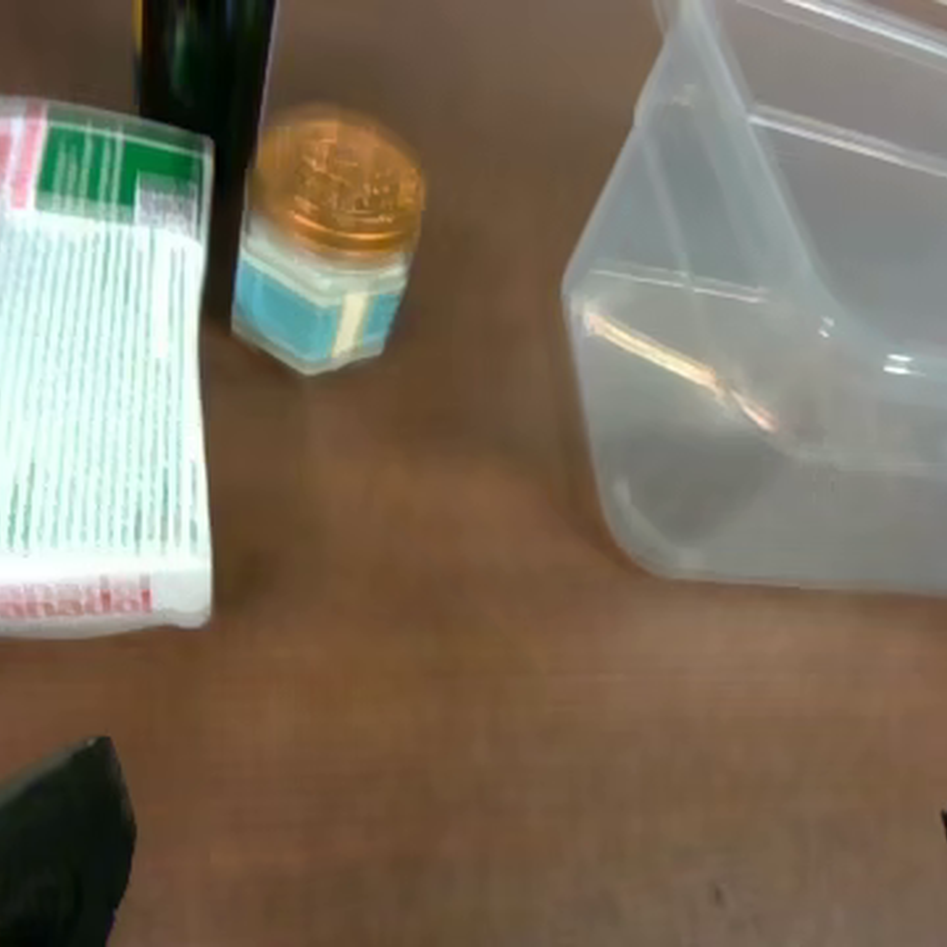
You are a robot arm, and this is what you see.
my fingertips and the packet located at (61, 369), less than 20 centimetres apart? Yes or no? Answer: Yes
